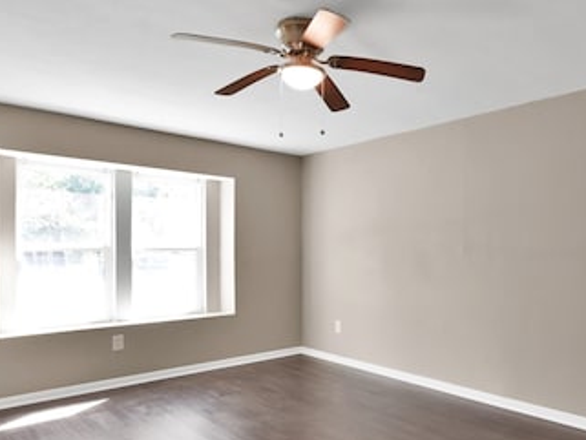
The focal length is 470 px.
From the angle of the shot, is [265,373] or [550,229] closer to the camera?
[550,229]

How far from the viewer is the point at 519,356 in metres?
3.31

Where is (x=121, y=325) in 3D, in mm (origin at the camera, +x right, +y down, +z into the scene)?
(-1502, 979, 4497)

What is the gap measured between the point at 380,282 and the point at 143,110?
2.59 m

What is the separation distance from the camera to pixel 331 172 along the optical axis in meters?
5.31

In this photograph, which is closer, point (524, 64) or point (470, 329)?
point (524, 64)

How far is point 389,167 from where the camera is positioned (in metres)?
4.58

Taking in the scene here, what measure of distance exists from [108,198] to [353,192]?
7.75ft

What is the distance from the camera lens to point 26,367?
4108 millimetres

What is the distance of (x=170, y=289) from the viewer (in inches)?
202

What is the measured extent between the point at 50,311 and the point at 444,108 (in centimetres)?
380

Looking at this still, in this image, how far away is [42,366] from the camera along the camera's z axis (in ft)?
13.7

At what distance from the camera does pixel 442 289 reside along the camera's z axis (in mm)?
3974

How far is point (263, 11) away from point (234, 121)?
199 centimetres

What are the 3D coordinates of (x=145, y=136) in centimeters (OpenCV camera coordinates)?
(-132, -76, 474)

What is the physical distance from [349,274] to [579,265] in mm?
2460

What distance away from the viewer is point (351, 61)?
2183 mm

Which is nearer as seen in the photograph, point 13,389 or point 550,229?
point 550,229

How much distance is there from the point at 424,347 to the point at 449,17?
9.43 ft

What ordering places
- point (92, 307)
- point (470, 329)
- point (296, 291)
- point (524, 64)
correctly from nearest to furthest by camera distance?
1. point (524, 64)
2. point (470, 329)
3. point (92, 307)
4. point (296, 291)

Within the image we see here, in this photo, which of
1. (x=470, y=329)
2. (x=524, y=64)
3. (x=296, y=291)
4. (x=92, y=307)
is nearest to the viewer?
(x=524, y=64)

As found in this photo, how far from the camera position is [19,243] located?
14.3 ft

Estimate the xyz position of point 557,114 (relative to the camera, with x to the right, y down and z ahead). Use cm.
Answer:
(195, -78, 321)
